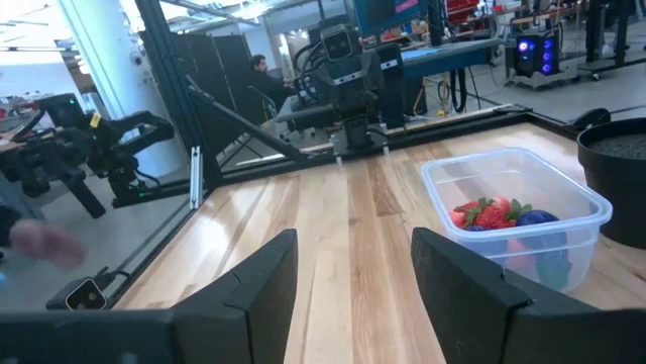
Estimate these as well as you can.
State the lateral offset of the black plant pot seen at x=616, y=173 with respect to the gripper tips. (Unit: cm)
From here, 25.2cm right.
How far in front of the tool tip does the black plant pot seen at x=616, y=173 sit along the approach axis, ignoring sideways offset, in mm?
Looks like 182mm.
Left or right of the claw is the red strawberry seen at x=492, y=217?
right
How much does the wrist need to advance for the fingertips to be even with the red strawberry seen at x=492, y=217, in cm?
20.6cm from the fingertips.
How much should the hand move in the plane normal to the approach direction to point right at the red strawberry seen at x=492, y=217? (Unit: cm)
Move the gripper 16.1cm right and 9.4cm down.
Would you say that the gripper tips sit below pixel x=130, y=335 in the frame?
No.
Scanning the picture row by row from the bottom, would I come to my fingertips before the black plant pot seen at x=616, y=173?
Yes.
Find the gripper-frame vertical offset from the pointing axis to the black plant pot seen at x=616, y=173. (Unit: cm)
Move 3.7cm down.
